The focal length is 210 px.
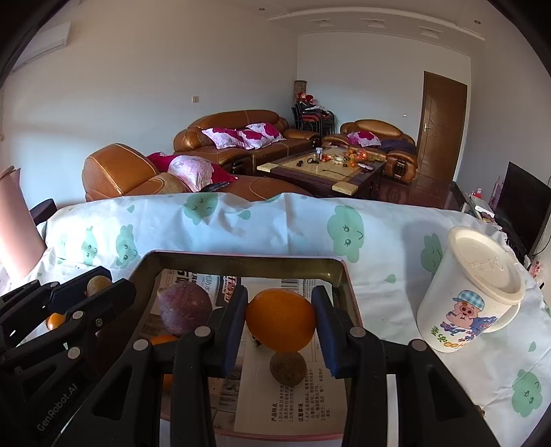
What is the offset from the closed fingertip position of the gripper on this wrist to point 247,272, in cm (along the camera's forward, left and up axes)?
(7.9, 3.1, 0.1)

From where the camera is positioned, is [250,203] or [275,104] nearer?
[250,203]

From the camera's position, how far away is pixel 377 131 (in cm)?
302.5

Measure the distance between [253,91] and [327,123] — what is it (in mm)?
1494

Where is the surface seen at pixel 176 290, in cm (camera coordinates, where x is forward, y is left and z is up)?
(15.0, 8.0, -4.2)

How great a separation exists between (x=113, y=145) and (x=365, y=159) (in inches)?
81.40

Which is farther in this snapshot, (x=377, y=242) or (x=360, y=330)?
(x=377, y=242)

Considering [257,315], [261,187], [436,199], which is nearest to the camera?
[257,315]

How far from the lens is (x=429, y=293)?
0.162 meters

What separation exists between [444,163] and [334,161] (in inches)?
118.20

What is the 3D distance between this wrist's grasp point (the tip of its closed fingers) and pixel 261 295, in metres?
0.022

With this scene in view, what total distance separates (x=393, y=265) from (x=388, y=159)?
9.957 ft

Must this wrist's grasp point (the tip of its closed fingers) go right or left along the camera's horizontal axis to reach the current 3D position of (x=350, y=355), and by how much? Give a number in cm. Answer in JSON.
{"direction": "right", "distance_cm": 2.6}

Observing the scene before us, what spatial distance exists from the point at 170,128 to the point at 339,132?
123.01 inches

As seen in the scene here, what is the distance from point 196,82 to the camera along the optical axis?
2.076 m

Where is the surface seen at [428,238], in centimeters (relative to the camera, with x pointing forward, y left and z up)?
(21.8, -18.9, -0.2)

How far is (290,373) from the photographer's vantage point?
0.415 feet

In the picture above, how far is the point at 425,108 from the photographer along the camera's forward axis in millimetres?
2634

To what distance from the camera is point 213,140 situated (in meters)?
2.121

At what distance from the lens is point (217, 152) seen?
6.391ft

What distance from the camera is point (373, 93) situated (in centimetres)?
300.4

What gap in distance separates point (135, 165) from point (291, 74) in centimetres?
397.1

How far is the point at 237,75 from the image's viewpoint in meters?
2.509

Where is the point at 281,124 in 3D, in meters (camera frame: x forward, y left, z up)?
(3.249, -0.063, 1.920)

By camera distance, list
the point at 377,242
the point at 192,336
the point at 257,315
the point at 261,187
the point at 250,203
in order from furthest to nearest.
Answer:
the point at 261,187, the point at 250,203, the point at 377,242, the point at 257,315, the point at 192,336

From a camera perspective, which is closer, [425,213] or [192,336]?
[192,336]

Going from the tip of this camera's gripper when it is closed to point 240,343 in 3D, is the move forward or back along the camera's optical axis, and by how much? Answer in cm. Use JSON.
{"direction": "forward", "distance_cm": 3.5}
